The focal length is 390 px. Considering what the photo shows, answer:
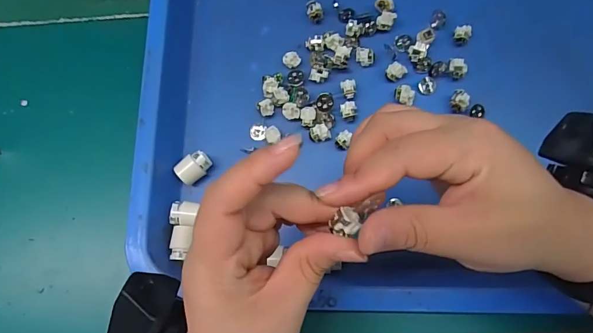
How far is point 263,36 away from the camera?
0.37 metres

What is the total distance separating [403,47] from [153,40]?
21.5 centimetres

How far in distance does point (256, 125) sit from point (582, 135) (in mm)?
231

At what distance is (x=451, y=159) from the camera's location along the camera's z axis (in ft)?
0.56

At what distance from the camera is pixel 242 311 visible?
173 mm

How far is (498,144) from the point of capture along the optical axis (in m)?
0.17

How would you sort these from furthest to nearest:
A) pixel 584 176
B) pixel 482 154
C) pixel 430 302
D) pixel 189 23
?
1. pixel 189 23
2. pixel 430 302
3. pixel 584 176
4. pixel 482 154

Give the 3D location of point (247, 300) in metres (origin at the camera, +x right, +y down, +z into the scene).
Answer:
(-0.022, 0.060, 0.173)

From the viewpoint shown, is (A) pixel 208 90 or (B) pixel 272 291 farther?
(A) pixel 208 90

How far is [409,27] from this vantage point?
0.35m

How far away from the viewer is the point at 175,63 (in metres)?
0.35

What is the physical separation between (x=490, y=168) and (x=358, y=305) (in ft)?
0.48

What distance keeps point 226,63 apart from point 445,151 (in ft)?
0.81

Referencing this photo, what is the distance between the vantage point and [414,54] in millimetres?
339

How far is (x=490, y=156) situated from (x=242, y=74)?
24.4 cm

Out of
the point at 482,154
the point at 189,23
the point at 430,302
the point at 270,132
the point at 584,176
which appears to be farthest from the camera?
the point at 189,23

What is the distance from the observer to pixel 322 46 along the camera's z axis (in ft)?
1.13

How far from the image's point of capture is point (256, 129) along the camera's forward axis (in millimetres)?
342

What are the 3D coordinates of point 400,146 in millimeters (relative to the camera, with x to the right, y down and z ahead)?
(46, -9, 174)

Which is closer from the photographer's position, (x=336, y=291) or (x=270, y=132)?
(x=336, y=291)

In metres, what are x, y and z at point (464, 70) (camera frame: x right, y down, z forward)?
(0.141, -0.081, 0.331)

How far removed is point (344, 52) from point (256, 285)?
0.768 feet
